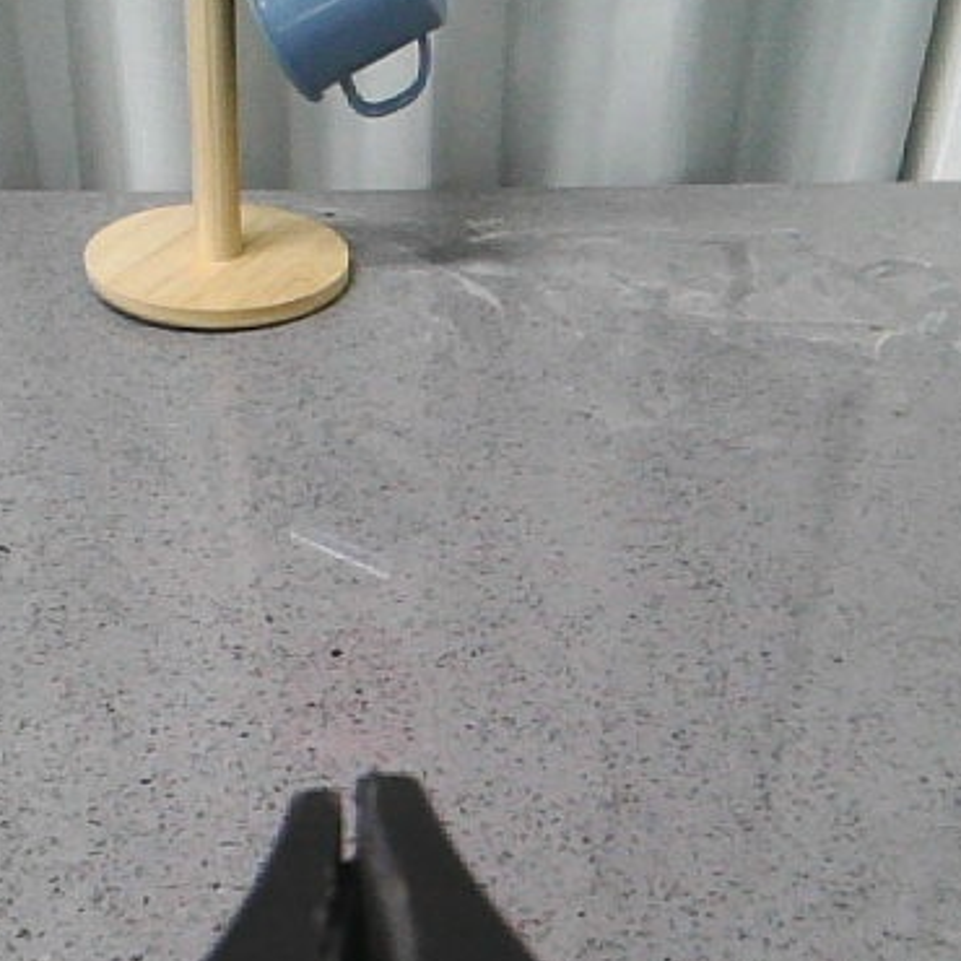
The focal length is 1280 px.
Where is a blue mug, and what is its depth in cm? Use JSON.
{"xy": [336, 3], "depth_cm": 52.0}
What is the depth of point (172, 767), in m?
0.341
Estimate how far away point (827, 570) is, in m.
0.415
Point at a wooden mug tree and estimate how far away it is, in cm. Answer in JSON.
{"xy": [214, 263], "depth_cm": 60.0}
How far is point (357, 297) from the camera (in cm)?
59.9
